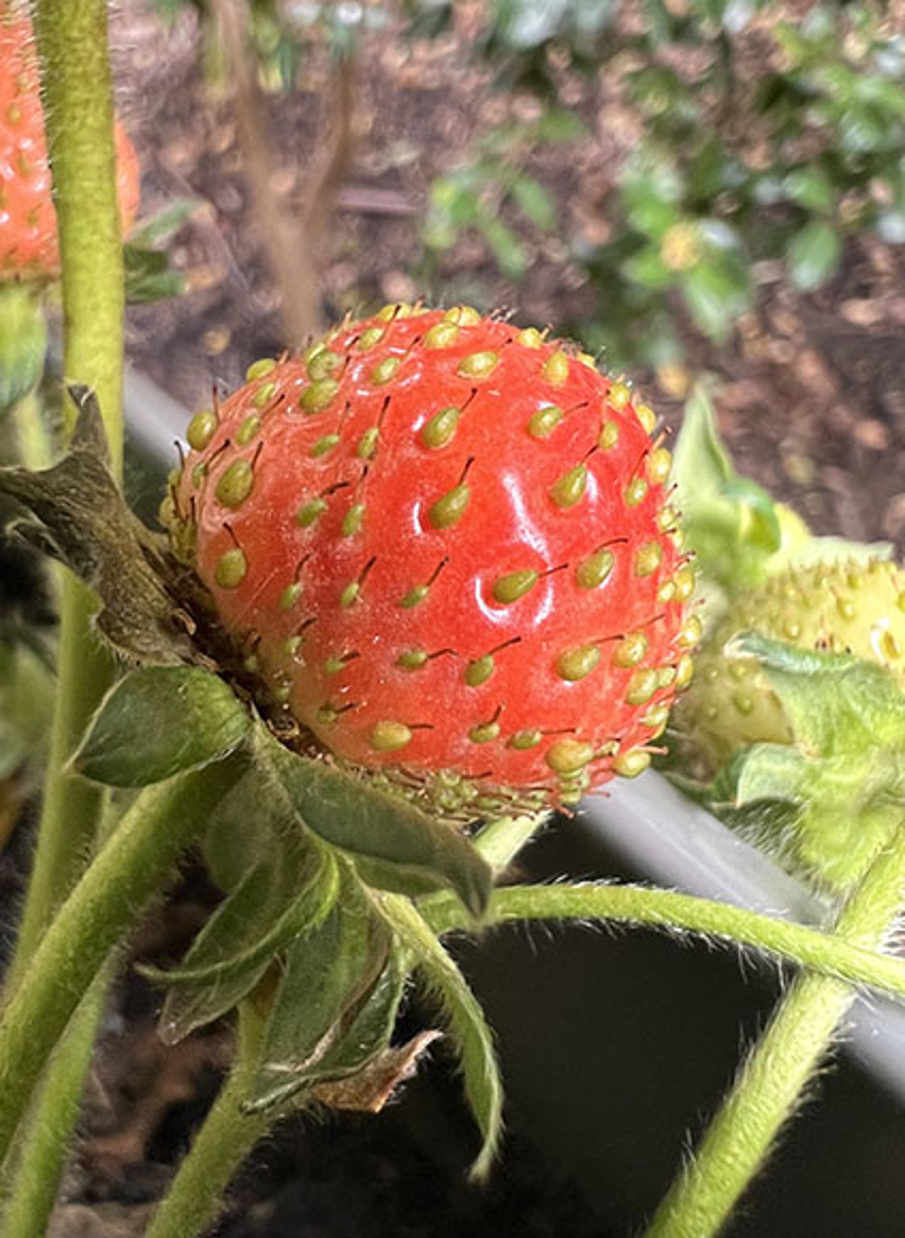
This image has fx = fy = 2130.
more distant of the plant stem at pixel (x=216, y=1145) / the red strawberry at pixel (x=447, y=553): plant stem
